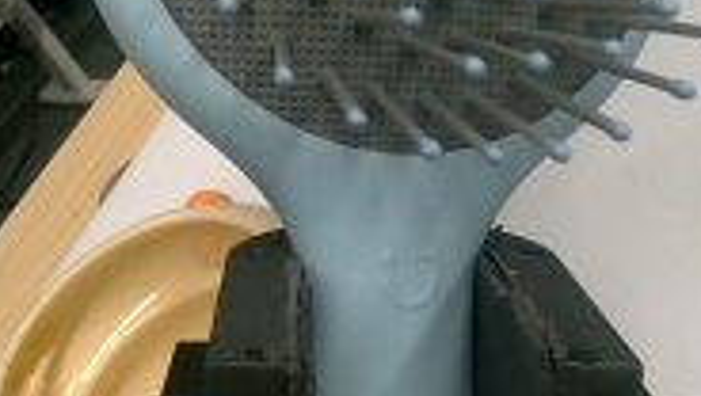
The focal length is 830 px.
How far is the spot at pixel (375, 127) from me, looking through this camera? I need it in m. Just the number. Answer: 0.091
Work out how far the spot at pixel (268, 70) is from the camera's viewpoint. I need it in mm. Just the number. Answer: 89
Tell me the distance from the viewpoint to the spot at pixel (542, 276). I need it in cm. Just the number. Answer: 9.2
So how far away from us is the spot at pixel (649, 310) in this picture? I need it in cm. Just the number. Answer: 25.5
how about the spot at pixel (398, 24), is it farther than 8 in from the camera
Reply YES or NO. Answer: NO
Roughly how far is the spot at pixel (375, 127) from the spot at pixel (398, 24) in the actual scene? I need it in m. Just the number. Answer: 0.011
